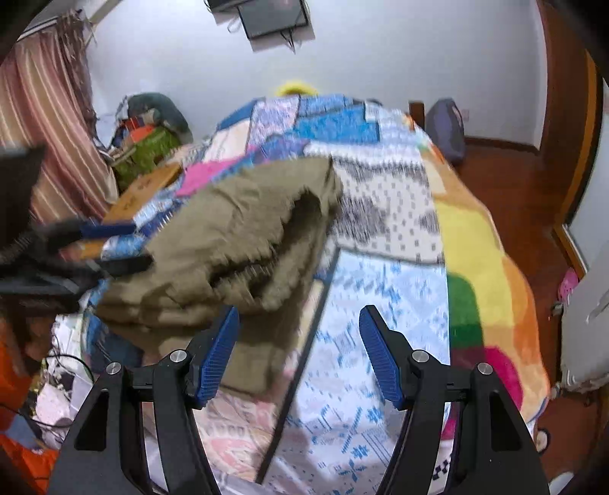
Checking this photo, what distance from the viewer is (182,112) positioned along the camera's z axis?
145.9 cm

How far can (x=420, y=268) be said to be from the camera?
9.15 inches

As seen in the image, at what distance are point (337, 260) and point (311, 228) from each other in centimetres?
4.4

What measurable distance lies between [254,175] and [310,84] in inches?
54.44

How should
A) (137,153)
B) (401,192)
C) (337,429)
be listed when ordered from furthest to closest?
(137,153), (401,192), (337,429)

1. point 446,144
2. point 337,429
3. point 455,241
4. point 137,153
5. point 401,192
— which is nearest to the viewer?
point 337,429

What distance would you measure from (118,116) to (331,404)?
7.315 ft

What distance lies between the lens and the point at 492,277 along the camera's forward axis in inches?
7.89

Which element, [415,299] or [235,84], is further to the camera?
[235,84]

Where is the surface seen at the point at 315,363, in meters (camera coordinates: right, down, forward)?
(0.014, 0.088, 0.173)

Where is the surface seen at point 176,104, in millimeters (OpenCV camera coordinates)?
(-954, -1163, 1406)

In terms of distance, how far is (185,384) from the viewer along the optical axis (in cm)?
6.3

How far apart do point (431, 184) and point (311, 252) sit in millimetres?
250

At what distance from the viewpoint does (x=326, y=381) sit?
0.533ft

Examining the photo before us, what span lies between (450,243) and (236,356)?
26.0 centimetres

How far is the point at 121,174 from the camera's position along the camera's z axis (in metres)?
1.389

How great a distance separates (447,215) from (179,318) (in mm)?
336

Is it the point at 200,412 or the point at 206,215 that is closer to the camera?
the point at 200,412

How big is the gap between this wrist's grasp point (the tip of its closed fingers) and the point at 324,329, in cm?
7.1

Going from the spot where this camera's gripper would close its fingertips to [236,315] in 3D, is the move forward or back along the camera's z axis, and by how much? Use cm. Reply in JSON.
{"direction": "back", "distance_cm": 2.0}

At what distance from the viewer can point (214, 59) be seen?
3.753 feet

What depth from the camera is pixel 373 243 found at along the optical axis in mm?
269

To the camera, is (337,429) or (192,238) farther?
(192,238)

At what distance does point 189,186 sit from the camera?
0.633m

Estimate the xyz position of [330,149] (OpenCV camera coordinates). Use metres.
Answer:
(0.063, -0.199, 0.421)

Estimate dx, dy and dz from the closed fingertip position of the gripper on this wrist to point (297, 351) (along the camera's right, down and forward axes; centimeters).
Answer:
(-0.2, 4.4, 4.9)

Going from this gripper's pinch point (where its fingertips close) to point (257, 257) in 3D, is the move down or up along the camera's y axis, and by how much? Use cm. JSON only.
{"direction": "up", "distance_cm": 3.2}
